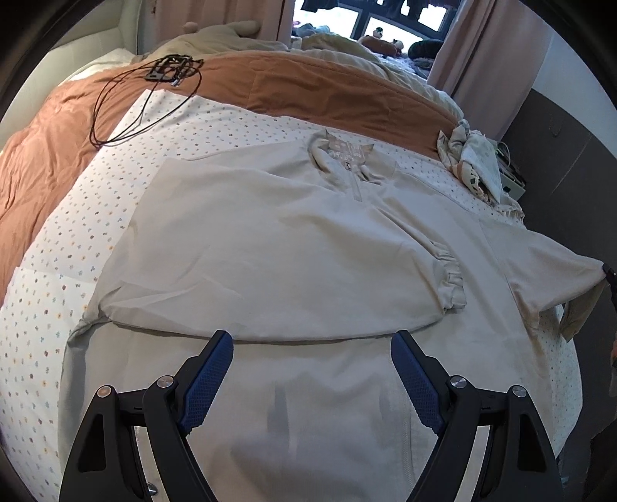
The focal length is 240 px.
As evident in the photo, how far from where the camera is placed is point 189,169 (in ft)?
1.04

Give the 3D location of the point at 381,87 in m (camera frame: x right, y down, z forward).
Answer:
(0.211, -0.539, 0.535)

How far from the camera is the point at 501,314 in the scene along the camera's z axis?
0.31 m

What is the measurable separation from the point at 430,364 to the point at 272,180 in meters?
0.33

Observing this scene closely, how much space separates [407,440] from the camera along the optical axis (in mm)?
176

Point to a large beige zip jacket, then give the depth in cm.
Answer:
(293, 247), 28.3 cm

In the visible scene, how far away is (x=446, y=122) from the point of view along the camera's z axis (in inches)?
24.70

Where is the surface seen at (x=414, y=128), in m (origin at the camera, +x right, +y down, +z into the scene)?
(0.336, -0.453, 0.618)

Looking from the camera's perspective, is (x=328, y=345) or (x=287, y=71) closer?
(x=328, y=345)

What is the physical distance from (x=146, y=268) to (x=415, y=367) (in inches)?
10.48

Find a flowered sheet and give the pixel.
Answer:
(50,309)

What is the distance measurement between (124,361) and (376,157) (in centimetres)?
53.4

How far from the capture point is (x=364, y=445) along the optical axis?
0.17m

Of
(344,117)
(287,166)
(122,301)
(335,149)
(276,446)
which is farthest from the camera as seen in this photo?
(344,117)

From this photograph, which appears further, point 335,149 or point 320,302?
point 335,149

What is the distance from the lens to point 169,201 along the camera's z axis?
277 mm

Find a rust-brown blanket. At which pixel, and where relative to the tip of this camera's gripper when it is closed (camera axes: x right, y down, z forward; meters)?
[309,85], offset (-0.003, -0.525, 0.371)

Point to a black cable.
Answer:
(147,100)

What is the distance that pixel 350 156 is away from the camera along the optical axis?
0.45 metres

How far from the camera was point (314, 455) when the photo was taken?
0.515 feet

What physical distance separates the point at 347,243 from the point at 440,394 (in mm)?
242
